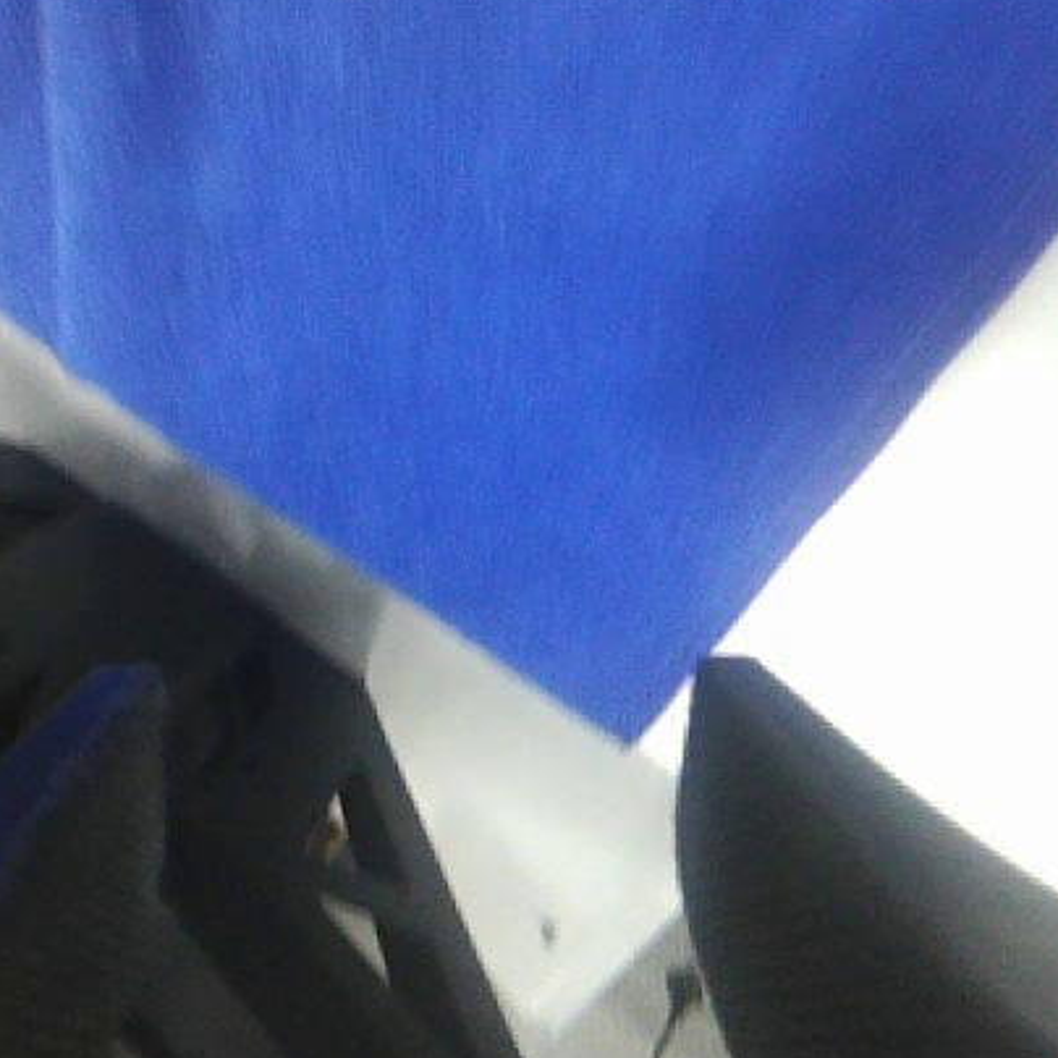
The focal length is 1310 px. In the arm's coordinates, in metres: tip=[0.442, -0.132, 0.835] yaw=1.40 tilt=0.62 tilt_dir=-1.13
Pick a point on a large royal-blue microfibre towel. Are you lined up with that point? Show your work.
Large royal-blue microfibre towel: at (532, 202)
Where the gripper would land if lowered vertically: (706, 328)
Offset right in the picture ≈ -0.026 m
Offset up in the picture ≈ 0.011 m
Picture right, in the arm's axes = (cos(yaw), sin(yaw)) = (cos(1.40), sin(1.40)) = (0.170, 0.985)
Picture up, in the arm's axes = (-sin(yaw), cos(yaw)) = (-0.985, 0.170)
Move = offset right * picture right + offset up * picture up = -0.026 * (0.170, 0.985) + 0.011 * (-0.985, 0.170) = (-0.015, -0.024) m
New position = tip + move = (0.442, -0.132) + (-0.015, -0.024) = (0.427, -0.156) m
Distance to move = sqrt((-0.015)^2 + (-0.024)^2) = 0.028 m
Lined up (within 0.02 m)? 0.028 >= 0.02, so no
